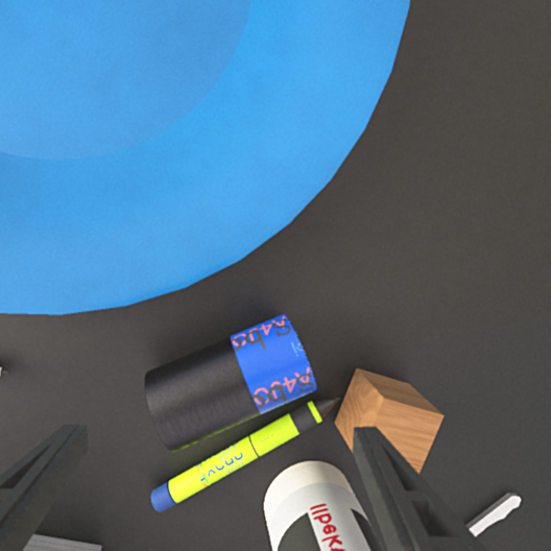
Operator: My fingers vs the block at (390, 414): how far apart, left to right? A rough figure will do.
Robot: 6 cm right
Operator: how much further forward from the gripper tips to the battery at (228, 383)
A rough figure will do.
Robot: 4 cm
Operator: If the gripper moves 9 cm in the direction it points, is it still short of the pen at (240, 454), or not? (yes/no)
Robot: no
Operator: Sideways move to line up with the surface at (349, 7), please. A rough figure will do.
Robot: 4 cm right
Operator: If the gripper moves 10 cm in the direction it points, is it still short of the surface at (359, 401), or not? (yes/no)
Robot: no
